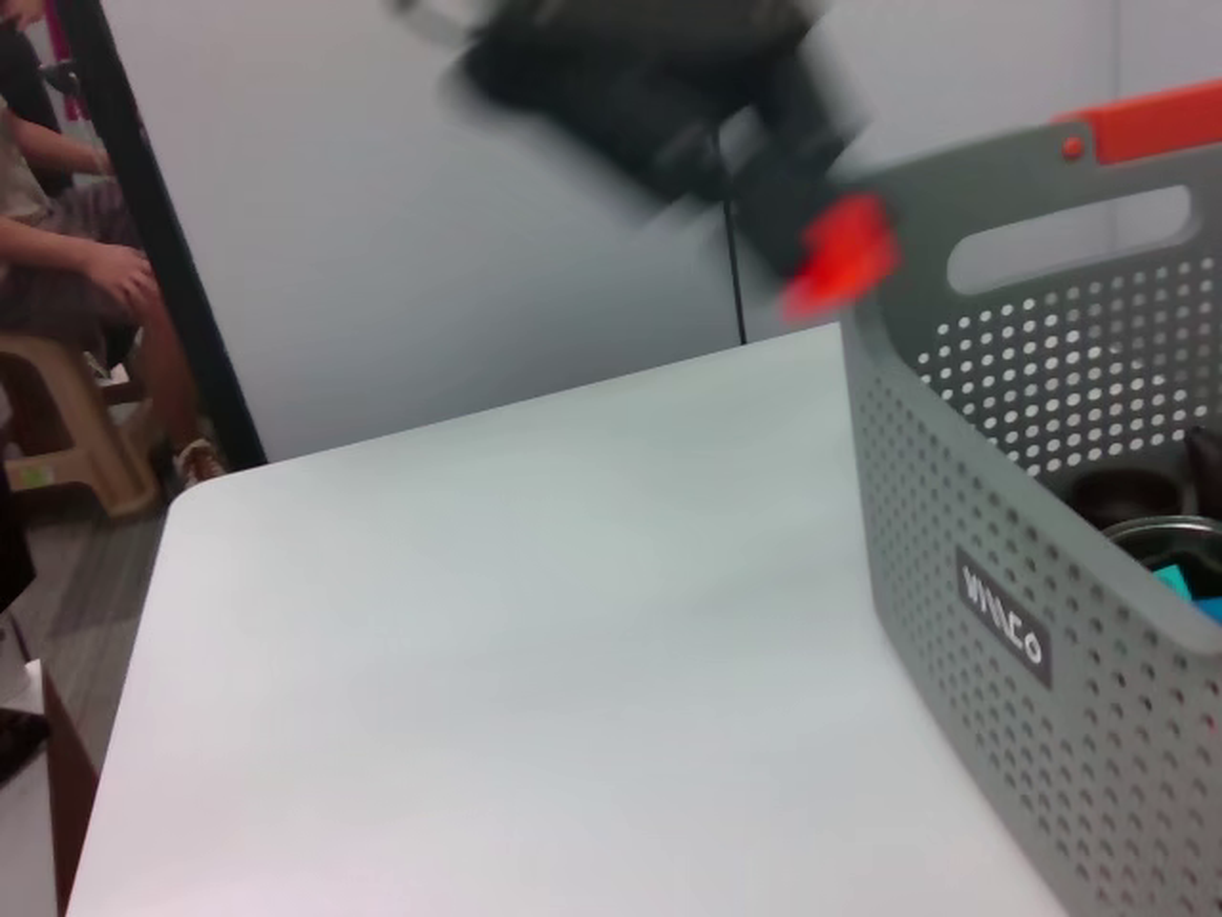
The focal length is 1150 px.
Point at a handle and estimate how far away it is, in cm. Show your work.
Position in the image: (1180, 119)
Edge pixels: (1139, 98), (1151, 154)
Size in the image = √((1151 - 1139)² + (154 - 98)²) = 57 px
True size ≈ 2.3 cm
Distance = focal length × true size / size in the image = 1150 × 2.3 / 57 = 46.4 cm
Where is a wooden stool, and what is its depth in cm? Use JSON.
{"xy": [104, 457], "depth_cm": 234.4}
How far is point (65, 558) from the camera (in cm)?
230.5
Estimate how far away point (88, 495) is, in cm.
252.6
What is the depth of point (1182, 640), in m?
0.251
